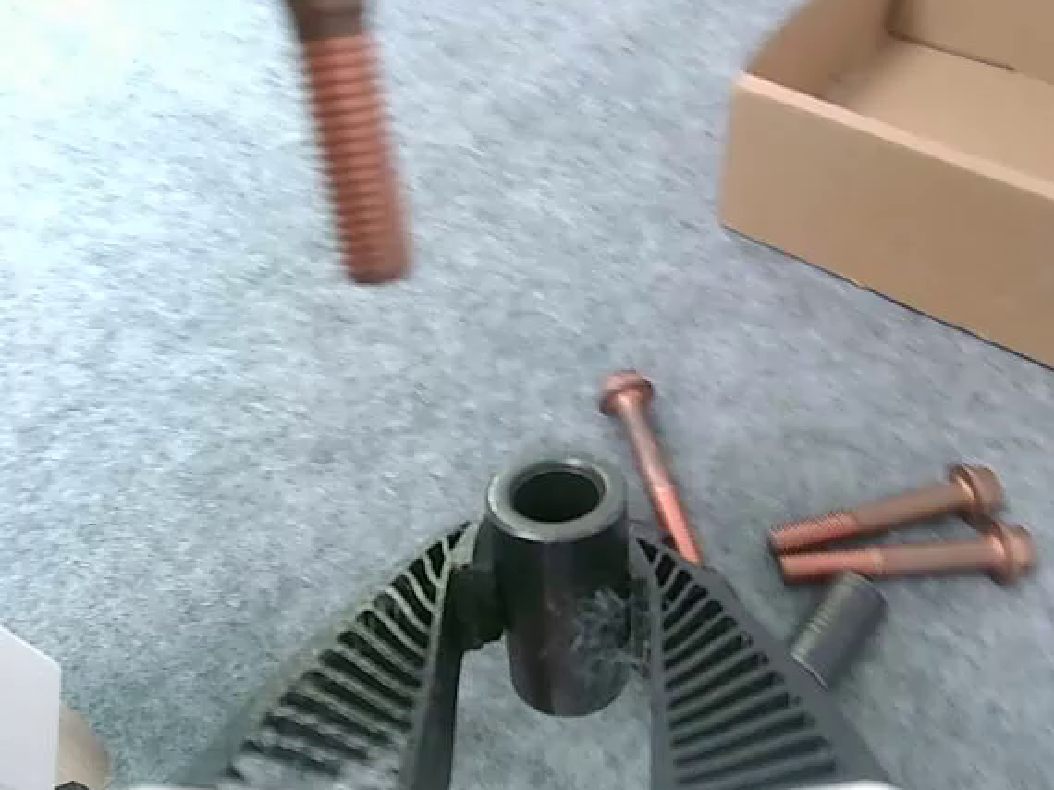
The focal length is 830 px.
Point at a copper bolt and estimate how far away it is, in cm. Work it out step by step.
Location: (971, 493)
Opposite edges: (786, 523), (1001, 486)
Size in pixels = √((1001 − 786)² + (523 − 486)²) = 218 px
Actual size ≈ 6.7 cm
Distance from the camera = focal length × actual size / size in pixels = 830 × 6.7 / 218 = 25.5 cm
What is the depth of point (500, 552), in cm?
11.6
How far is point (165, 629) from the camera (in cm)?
25.1
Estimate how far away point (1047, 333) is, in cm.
29.8
